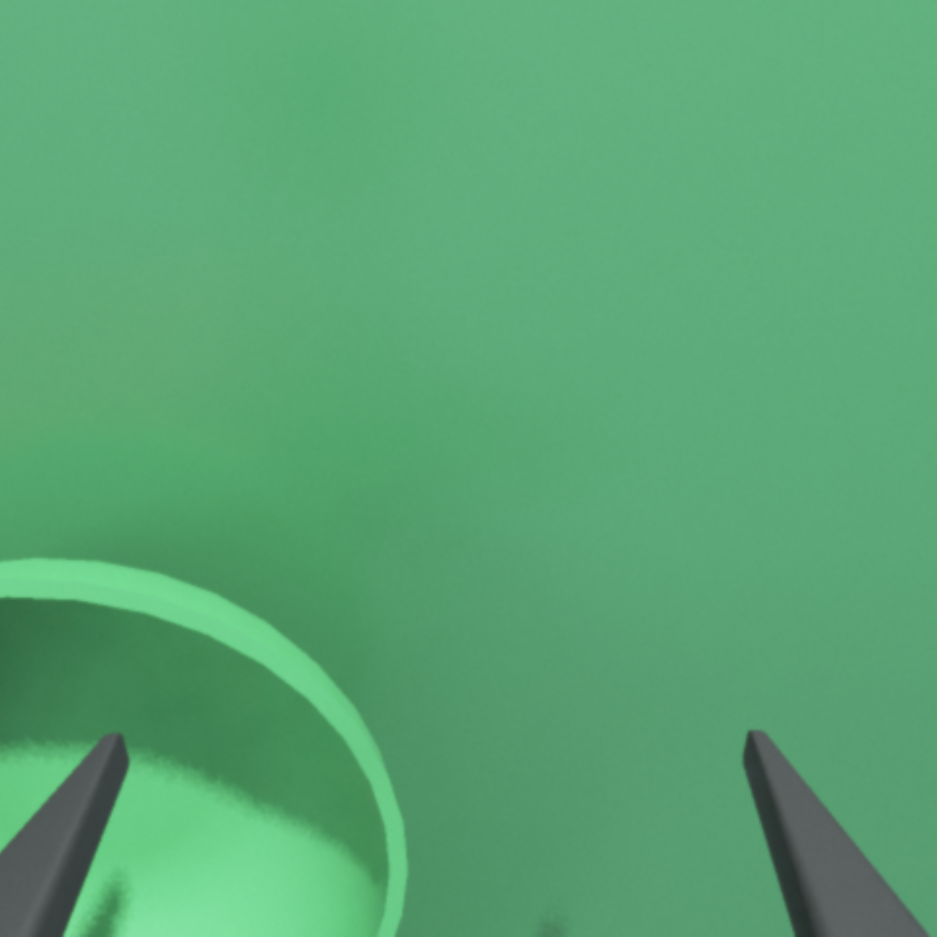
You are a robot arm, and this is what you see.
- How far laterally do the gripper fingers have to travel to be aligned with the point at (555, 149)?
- 2 cm right
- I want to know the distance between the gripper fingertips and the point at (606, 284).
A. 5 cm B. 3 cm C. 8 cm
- C.
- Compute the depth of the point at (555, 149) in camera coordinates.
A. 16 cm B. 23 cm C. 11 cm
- A.
